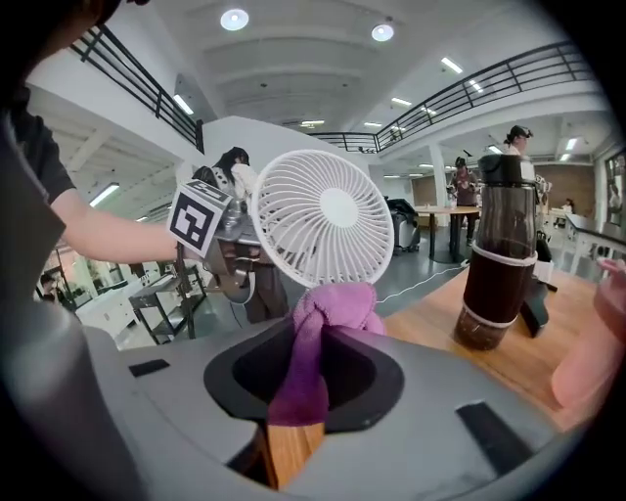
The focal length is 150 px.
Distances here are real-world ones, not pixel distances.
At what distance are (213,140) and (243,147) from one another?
803mm

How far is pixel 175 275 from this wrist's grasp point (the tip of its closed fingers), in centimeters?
238.8

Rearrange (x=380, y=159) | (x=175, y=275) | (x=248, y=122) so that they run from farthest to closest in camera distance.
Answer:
(x=380, y=159) > (x=248, y=122) > (x=175, y=275)

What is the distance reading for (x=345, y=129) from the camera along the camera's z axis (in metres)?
6.508

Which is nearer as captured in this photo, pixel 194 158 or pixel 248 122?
pixel 194 158

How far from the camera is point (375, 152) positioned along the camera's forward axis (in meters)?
4.972

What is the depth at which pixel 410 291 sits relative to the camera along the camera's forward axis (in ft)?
4.449

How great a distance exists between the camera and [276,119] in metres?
5.621

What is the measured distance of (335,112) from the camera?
533.8cm

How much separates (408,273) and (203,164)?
14.257 ft

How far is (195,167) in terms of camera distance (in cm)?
226.1

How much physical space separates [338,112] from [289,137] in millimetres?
4870

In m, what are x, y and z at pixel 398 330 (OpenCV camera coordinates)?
(0.153, 0.138, 0.210)

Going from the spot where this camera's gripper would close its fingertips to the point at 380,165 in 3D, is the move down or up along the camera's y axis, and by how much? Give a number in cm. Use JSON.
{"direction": "up", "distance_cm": 332.5}

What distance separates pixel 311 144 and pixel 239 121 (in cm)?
179.3

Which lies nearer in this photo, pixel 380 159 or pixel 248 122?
pixel 248 122

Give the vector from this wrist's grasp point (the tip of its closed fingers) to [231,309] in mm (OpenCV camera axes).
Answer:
(-989, 736, 1613)

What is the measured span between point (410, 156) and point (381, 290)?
16.657 ft

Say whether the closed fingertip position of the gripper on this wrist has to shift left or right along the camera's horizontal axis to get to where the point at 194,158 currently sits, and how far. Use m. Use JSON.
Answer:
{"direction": "left", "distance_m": 2.236}

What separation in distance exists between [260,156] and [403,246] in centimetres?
337.6

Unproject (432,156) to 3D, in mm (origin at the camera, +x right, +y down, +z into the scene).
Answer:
(3339, -2491, 2874)

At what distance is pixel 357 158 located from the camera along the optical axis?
133.92 inches

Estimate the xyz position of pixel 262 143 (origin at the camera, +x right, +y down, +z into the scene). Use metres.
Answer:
(-1.013, -2.354, 2.815)

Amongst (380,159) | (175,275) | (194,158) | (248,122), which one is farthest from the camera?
(380,159)

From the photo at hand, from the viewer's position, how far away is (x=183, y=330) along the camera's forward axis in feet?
4.376

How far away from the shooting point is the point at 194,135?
246.0 cm
